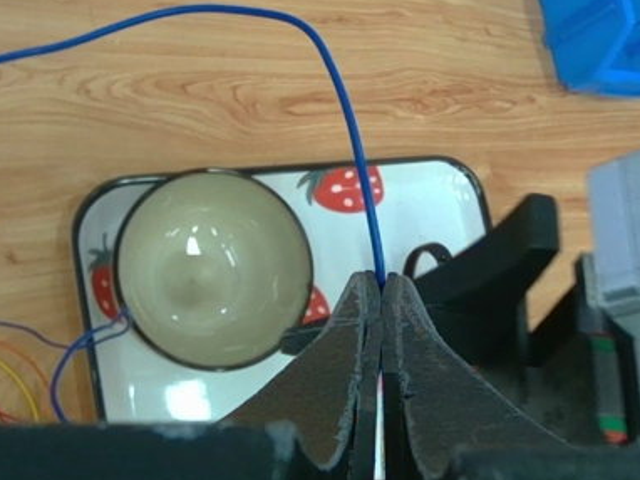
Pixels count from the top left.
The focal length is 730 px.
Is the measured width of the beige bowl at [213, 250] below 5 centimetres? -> no
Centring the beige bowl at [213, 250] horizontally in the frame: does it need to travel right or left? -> right
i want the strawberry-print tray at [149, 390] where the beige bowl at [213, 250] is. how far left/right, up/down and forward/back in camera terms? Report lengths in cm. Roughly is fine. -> right 3, up 9 and forward 3
